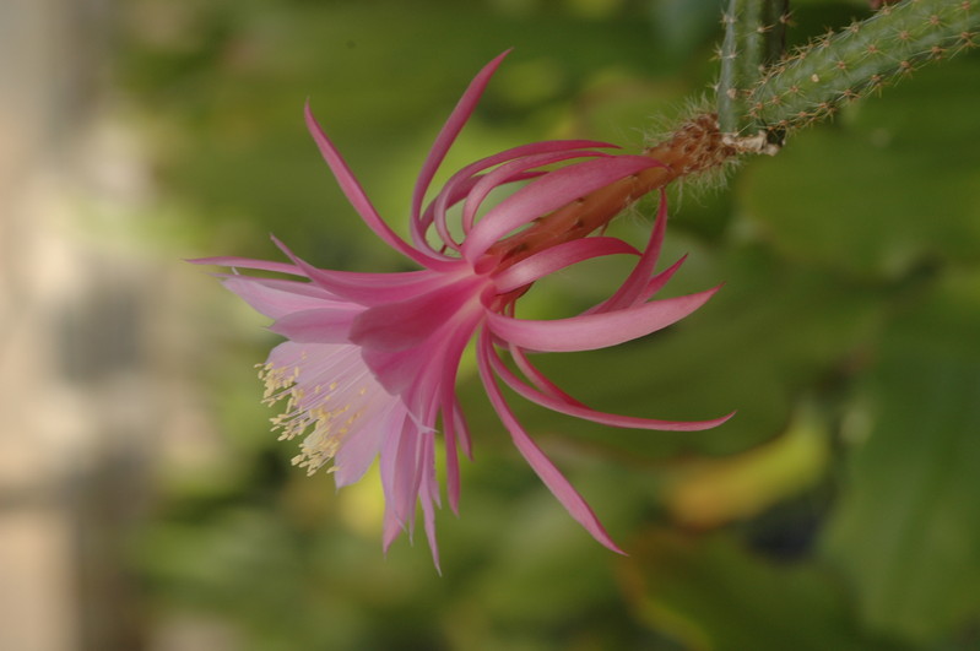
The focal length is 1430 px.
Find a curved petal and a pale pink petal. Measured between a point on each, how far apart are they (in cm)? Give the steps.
Curved petal: at (590, 412), depth ≈ 22.0 cm
Pale pink petal: at (595, 326), depth ≈ 21.3 cm
Gap in the image plane ≈ 1.3 cm
Depth gap = 22.0 - 21.3 = 0.7 cm
Total distance = √(gap in the image plane² + depth gap²) = √(1.3² + 0.7²) = 1.5 cm
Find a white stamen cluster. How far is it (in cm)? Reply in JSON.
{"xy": [314, 408], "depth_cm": 26.5}
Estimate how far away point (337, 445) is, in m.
0.26
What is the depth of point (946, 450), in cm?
38.5
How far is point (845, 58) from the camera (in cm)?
21.8
